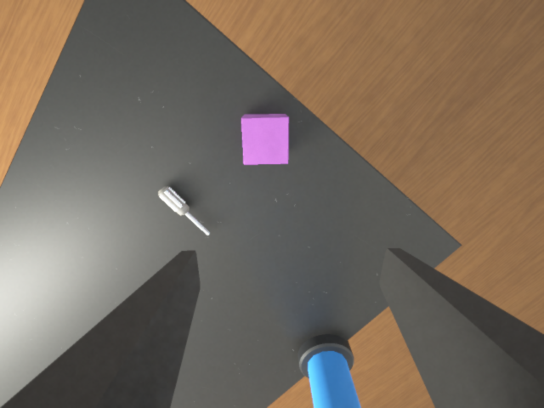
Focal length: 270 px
Looking at the wrist camera feed, what's the up/down separation between the cube at pixel (265, 138) and the gripper's pointing line?
1. 2.0 cm up
2. 2.0 cm down
1. 2.0 cm up
How far must I translate sideways so my jaws align with the screwdriver at pixel (178, 205)?
1. 11.5 cm right
2. 11.5 cm left
2. 11.5 cm left
If the gripper moves 10 cm in the direction it points, is it still short of the screwdriver at pixel (178, 205), or not?
1. Yes
2. No
1. Yes
The point at (162, 255) left of the gripper?
1. Yes
2. No
1. Yes
